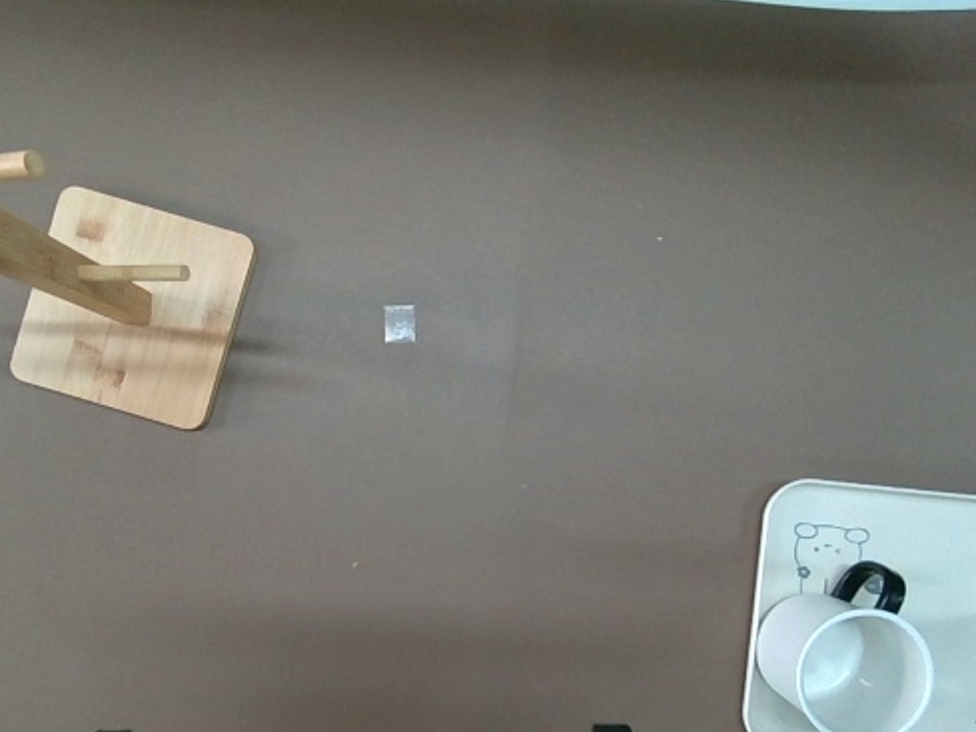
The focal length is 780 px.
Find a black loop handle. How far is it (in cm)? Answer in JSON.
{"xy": [861, 573], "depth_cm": 57.9}
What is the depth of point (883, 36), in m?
0.614
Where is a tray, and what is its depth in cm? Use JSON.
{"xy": [973, 555], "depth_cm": 61.1}
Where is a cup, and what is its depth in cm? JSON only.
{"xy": [853, 665], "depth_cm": 59.2}
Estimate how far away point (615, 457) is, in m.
0.617
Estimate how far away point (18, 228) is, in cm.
40.5
